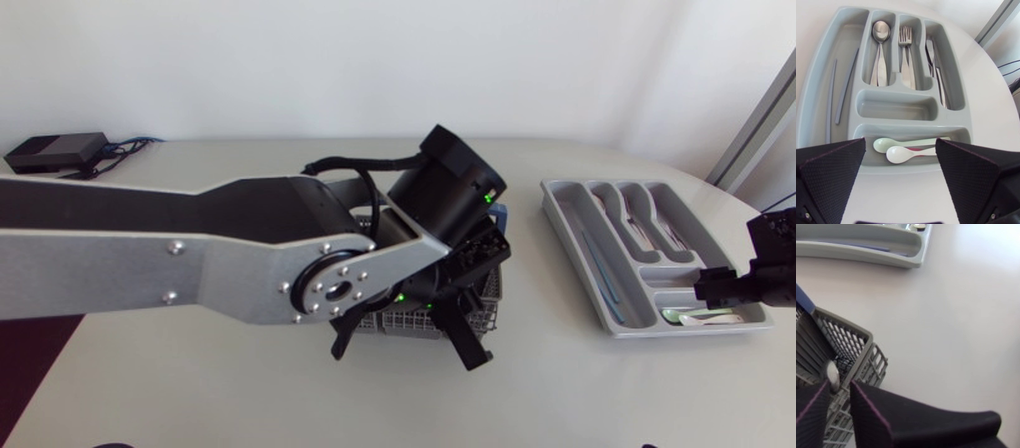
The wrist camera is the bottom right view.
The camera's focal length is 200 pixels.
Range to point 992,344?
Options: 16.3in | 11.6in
11.6in
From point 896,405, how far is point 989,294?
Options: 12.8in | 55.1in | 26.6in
12.8in
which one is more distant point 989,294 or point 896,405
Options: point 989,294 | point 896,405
point 989,294
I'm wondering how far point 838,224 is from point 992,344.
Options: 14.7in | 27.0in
14.7in
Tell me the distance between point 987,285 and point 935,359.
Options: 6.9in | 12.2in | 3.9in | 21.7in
6.9in
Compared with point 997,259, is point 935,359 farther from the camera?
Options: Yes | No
No
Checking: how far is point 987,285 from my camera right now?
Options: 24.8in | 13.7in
13.7in
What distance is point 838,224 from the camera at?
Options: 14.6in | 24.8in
14.6in
